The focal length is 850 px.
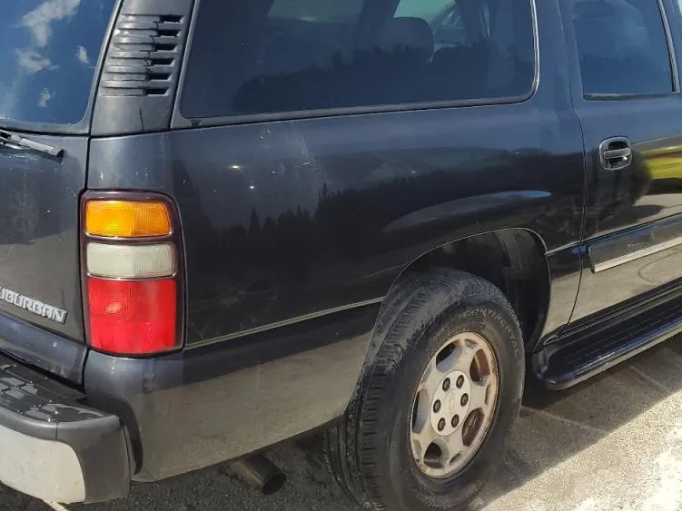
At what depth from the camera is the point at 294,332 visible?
2.23 meters

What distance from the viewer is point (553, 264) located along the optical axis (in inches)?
119

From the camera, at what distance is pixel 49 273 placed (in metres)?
2.05

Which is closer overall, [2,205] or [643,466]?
[2,205]

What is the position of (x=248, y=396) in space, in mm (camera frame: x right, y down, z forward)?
(-236, 354, 2173)

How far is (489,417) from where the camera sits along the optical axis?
9.76 feet

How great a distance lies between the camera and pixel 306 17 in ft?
7.48

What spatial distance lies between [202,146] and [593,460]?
7.03 ft

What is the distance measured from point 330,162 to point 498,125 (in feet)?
2.50

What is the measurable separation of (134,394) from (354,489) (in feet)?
3.12

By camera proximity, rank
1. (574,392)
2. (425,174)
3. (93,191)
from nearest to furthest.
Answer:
(93,191), (425,174), (574,392)

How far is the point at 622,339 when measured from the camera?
140 inches

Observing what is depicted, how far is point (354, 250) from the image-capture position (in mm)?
2298

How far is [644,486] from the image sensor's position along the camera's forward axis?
125 inches

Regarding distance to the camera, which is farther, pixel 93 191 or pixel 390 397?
pixel 390 397

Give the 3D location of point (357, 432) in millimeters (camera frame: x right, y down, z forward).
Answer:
(46, 517, 2545)

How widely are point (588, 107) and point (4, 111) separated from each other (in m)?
2.04

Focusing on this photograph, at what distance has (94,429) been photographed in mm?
1955

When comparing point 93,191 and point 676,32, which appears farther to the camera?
point 676,32

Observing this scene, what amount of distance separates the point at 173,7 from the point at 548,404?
2.54 meters

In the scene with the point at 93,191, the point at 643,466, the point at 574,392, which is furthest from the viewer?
the point at 574,392

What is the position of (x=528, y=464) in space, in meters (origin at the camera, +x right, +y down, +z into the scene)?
(0.70, 0.78, 3.30)

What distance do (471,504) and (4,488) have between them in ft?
5.30
